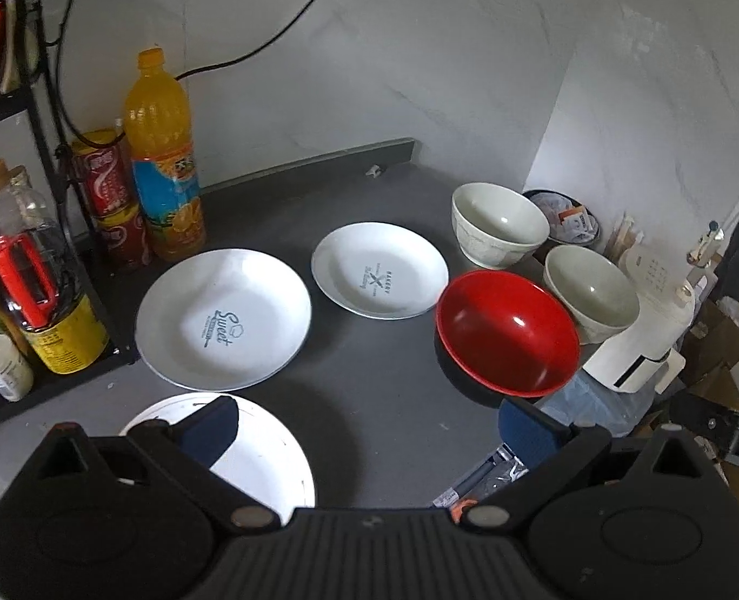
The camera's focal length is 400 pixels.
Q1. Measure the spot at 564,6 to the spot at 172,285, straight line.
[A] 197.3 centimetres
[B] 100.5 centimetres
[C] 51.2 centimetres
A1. [B] 100.5 centimetres

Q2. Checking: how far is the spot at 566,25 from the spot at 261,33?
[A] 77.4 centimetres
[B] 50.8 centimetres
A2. [A] 77.4 centimetres

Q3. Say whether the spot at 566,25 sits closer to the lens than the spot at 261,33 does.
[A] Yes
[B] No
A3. [B] No

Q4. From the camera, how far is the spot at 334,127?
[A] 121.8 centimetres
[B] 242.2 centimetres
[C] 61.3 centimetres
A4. [C] 61.3 centimetres

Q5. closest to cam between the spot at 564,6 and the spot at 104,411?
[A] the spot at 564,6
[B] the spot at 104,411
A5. [B] the spot at 104,411

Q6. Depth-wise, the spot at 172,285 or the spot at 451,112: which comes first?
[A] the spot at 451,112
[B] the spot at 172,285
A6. [B] the spot at 172,285

